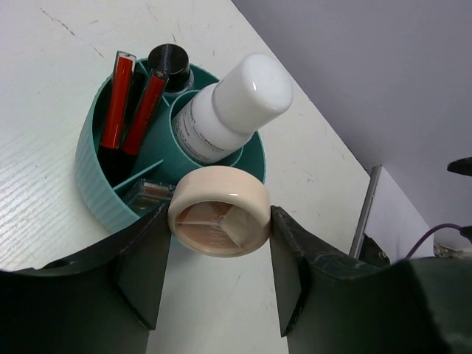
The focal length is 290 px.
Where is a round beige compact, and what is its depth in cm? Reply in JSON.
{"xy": [203, 217], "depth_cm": 13.9}
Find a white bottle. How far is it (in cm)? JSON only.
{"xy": [220, 119], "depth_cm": 16.5}
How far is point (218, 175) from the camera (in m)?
0.127
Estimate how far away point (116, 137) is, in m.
0.206
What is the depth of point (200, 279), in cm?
29.7
